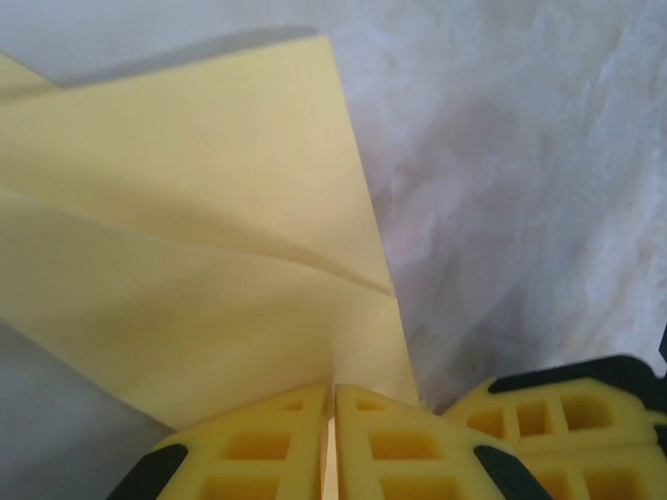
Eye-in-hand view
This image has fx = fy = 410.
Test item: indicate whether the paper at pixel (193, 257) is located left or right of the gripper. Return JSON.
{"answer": "left"}
